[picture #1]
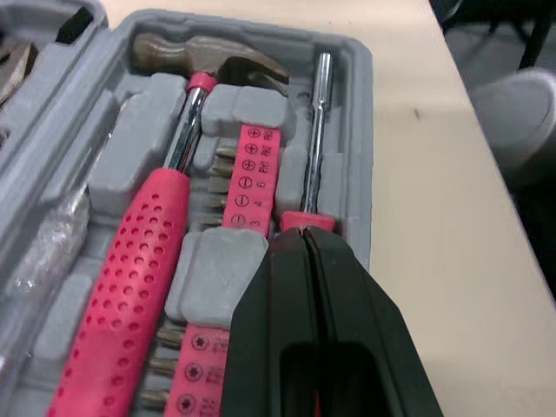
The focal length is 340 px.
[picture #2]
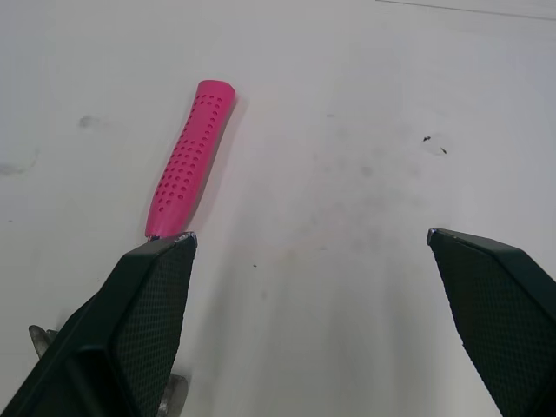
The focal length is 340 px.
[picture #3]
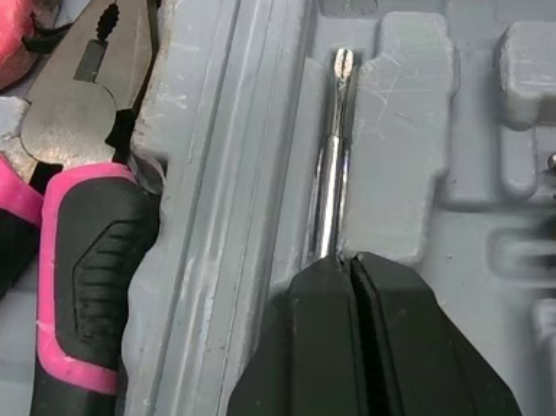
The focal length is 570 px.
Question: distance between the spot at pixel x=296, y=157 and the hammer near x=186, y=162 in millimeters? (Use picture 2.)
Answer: 63 millimeters.

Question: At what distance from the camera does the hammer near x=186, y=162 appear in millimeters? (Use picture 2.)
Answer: 181 millimeters.

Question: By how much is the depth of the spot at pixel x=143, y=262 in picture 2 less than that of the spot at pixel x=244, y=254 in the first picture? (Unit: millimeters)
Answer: 43 millimeters.

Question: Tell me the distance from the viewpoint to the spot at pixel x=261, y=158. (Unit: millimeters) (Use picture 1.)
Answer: 134 millimeters.

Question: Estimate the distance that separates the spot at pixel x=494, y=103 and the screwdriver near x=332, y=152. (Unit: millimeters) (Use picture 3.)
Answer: 40 millimeters.

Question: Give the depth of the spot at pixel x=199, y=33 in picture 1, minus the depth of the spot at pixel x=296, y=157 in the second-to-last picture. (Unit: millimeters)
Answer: -34 millimeters.

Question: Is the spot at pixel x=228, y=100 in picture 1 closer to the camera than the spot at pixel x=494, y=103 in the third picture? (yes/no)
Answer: No.

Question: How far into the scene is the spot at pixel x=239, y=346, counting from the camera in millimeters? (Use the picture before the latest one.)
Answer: 156 millimeters.

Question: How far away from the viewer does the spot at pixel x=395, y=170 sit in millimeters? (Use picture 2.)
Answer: 195 millimeters.

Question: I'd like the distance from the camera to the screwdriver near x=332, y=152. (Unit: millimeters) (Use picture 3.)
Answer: 120 millimeters.

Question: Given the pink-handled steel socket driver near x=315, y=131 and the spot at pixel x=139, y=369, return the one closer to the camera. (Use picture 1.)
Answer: The spot at pixel x=139, y=369.

